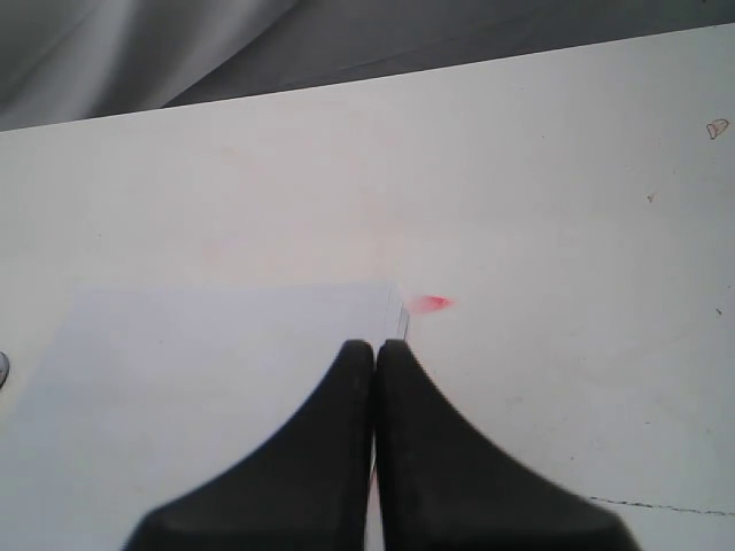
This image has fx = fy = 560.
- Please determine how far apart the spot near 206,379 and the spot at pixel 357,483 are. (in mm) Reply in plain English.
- Roughly 396 millimetres in a straight line.
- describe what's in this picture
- Two black gripper fingers point in over a scuffed white surface with a pinkish-red smear, a faint pale rectangular area on the left, and grey material along the top edge.
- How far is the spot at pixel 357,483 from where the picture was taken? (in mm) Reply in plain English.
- Its depth is about 65 millimetres.
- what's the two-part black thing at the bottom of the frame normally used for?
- gripping and picking things up
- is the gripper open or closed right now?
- closed, or very nearly
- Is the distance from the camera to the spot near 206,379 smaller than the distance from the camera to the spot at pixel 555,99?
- Yes
